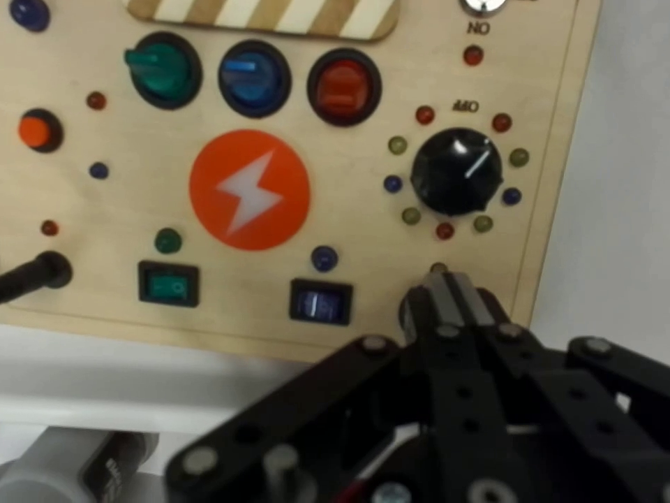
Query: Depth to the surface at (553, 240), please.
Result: The surface at (553, 240) has a depth from the camera of 185 millimeters.
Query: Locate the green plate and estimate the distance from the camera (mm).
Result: I can't find the green plate in this picture.
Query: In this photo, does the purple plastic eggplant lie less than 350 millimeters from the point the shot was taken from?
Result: The camera can't see the purple plastic eggplant from here.
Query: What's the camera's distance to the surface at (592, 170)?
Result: The surface at (592, 170) appears at a camera distance of 176 millimeters.
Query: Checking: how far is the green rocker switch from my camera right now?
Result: Looking through the camera, the green rocker switch is about 179 millimeters away.
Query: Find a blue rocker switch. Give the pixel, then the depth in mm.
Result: (322, 302), 175 millimeters
